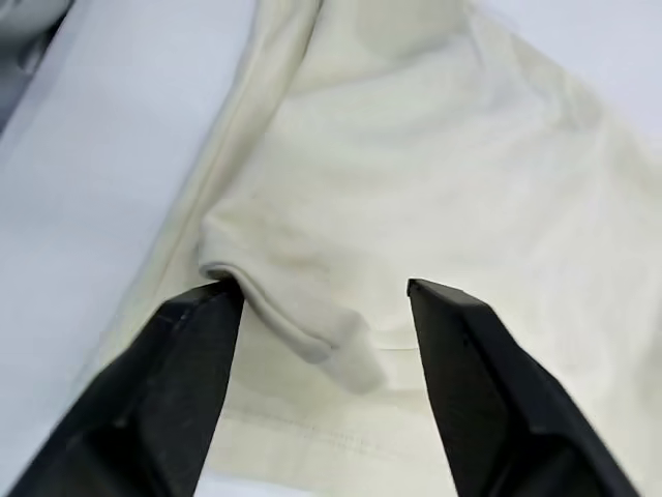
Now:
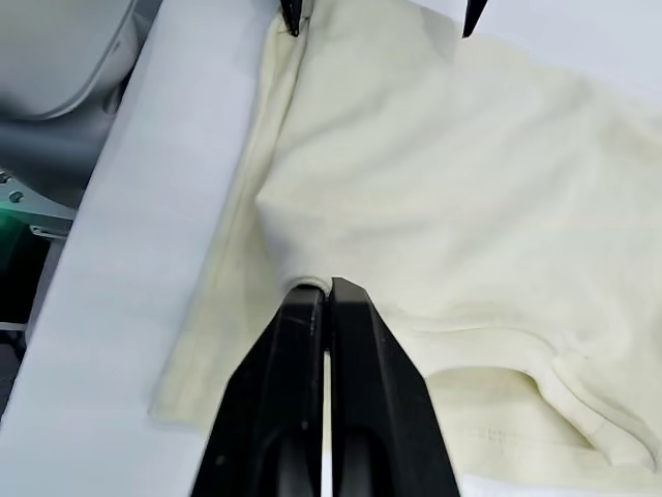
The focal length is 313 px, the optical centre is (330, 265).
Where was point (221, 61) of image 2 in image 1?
[183, 21]
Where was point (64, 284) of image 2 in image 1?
out of view
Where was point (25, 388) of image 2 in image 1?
out of view
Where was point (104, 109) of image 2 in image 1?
[21, 63]
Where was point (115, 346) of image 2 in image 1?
[7, 396]
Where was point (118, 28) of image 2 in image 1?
out of view
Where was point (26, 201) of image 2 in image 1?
out of view
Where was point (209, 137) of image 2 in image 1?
[159, 116]
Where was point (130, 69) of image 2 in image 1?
[59, 18]
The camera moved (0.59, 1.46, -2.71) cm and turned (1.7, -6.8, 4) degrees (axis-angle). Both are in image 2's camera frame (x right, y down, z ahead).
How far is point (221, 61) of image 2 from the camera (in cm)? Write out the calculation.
In image 1: (183, 21)
Lens distortion: small
Corrected for the turn = (183, 21) rotated by (-1.7, 6.8, -4) degrees = (214, 56)
Disparity in x = 214 − 221 = -7 px, too small to triangulate
Estimated depth ≈ 16.4 cm
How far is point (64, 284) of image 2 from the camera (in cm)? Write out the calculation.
In image 1: out of view, so can't triangulate
Estimated depth ≈ 12.6 cm
